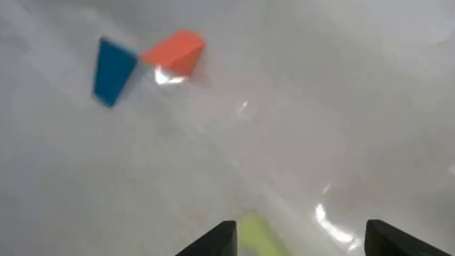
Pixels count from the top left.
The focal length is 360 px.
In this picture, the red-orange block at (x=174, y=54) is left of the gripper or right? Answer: Left.
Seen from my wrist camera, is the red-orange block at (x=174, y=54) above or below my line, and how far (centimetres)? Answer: Up: 4.9 cm.
